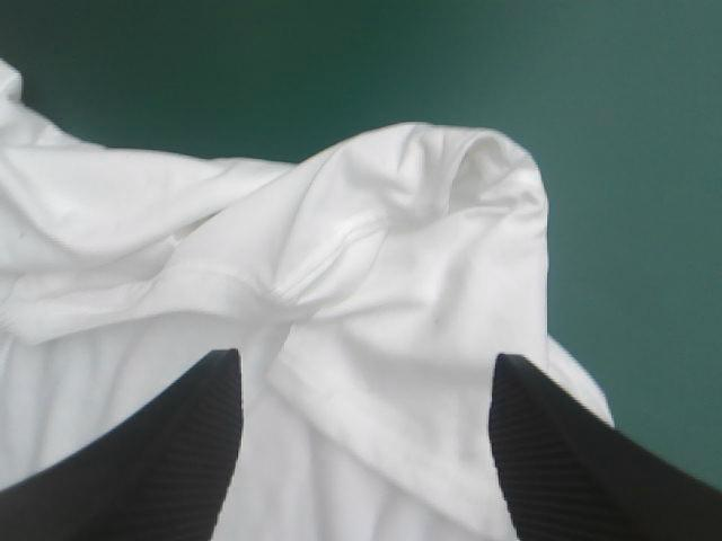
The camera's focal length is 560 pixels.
<question>How distant is the cloth @ <369, 273> from the gripper fingertips? Use centimeters. Return JSON.</question>
<answer>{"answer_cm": 17.0}</answer>
